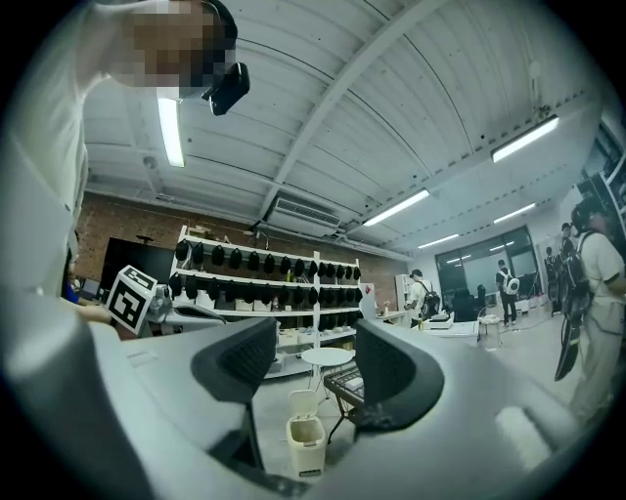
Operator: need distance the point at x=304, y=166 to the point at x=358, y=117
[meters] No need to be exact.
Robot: About 0.9 m.
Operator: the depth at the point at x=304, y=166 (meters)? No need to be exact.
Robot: About 1.8 m.
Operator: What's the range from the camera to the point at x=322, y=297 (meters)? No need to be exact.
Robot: About 2.2 m.
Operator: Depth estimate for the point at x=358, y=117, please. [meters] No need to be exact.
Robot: About 1.2 m.
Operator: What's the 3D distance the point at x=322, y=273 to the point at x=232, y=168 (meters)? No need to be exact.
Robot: About 2.0 m.
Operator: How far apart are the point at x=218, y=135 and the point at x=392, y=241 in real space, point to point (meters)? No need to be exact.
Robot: About 4.7 m.
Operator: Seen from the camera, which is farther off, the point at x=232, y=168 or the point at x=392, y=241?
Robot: The point at x=392, y=241.
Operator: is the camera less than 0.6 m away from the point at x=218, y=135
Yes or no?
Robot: No.
